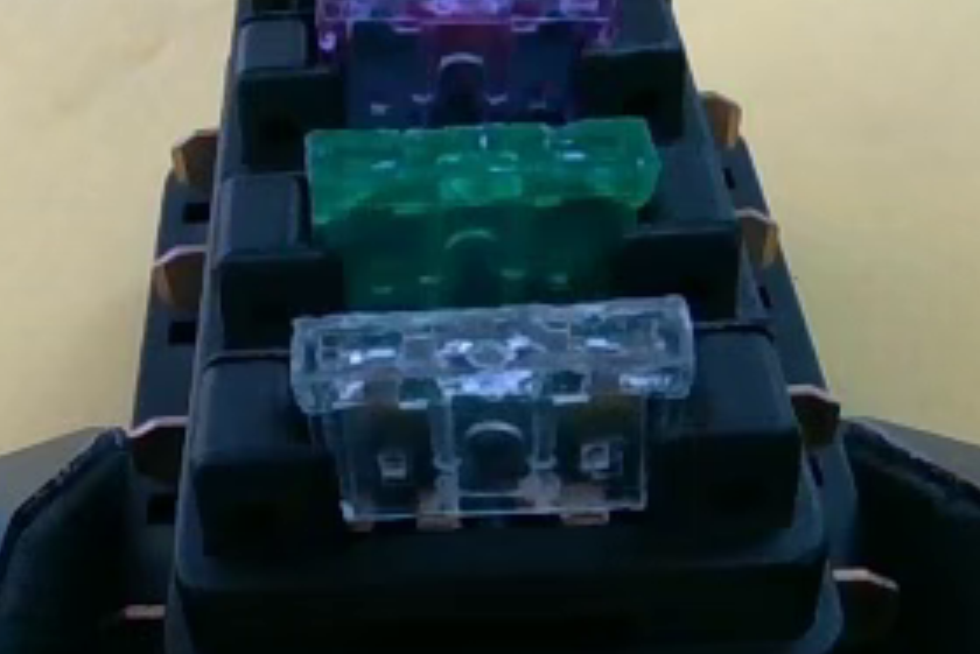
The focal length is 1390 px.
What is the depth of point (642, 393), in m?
0.072
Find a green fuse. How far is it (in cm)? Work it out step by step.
Position in the image: (439, 218)
Edge pixels: (311, 222), (637, 209)
Size in the image = √((637 − 311)² + (222 − 209)²) = 326 px
Physical size ≈ 2.0 cm
Depth = focal length × physical size ÷ size in the image = 1390 × 2.0 ÷ 326 = 8.5 cm
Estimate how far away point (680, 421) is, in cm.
7.4
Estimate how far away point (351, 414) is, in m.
0.073
